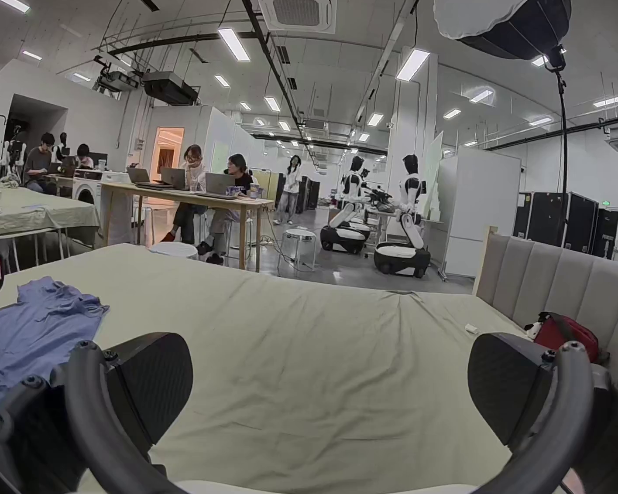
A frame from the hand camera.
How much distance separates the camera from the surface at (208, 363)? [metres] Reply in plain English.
The surface at (208, 363) has a depth from the camera of 0.528 m.

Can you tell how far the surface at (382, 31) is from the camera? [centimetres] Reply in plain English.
From the lens, the surface at (382, 31) is about 410.5 cm away.

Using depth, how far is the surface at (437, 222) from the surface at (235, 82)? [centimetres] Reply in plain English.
The surface at (437, 222) and the surface at (235, 82) sit about 822.3 cm from each other.

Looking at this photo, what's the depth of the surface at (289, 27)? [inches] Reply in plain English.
From the viewpoint of this photo, the surface at (289, 27) is 101.3 in away.

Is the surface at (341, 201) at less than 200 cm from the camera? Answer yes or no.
No

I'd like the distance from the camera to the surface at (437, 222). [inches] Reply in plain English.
Seen from the camera, the surface at (437, 222) lies at a depth of 128.4 in.

